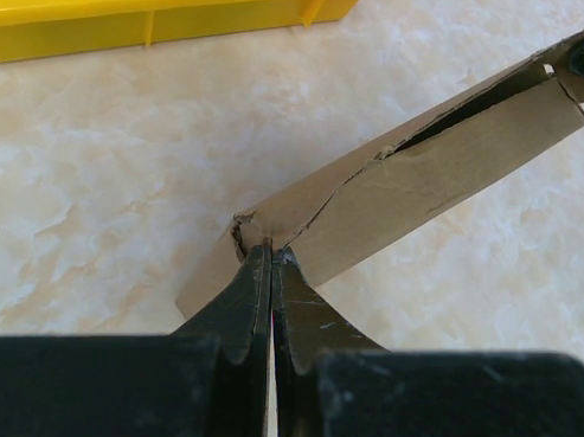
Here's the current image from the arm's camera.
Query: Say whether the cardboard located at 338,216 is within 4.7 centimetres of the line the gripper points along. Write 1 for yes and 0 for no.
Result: 1
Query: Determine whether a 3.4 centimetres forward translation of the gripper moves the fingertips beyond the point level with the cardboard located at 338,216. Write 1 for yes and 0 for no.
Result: 1
